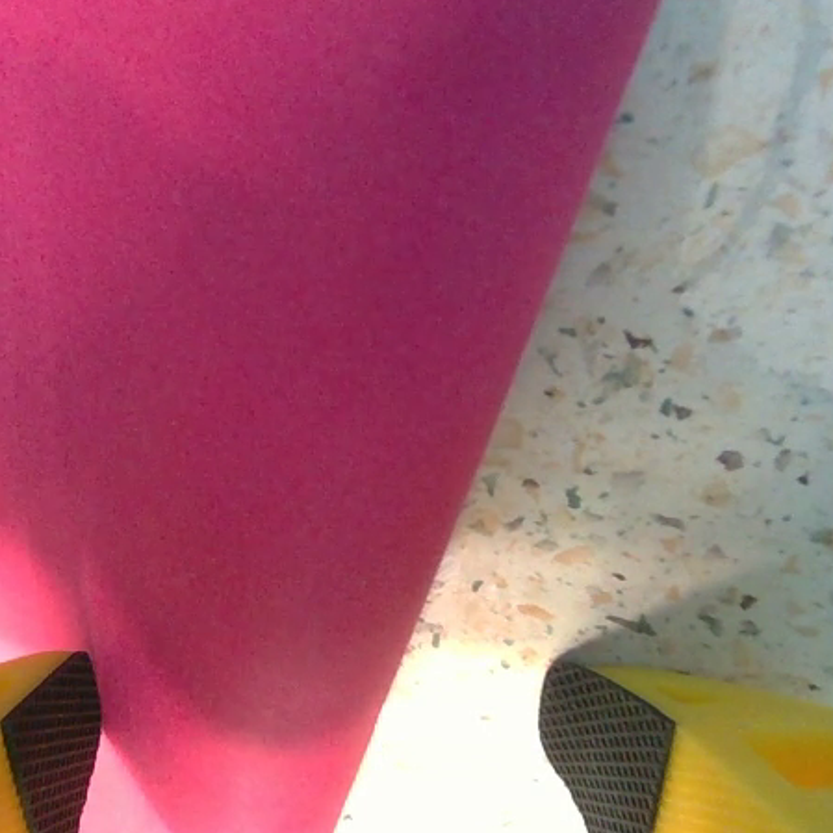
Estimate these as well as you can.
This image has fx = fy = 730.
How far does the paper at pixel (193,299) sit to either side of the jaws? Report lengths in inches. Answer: left by 0.6
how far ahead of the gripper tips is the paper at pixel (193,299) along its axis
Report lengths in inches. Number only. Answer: 0.3
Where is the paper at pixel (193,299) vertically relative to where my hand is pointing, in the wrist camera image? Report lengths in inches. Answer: up by 1.9
